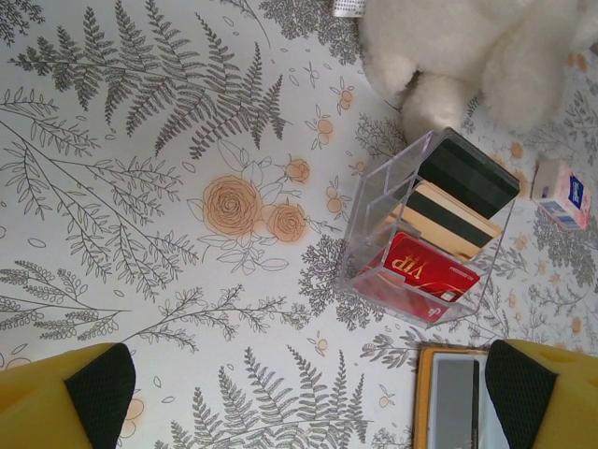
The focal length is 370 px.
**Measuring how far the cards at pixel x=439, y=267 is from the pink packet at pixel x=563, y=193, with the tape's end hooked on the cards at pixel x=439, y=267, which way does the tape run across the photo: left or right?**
Right

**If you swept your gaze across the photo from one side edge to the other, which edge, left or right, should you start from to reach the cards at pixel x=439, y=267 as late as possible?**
Left

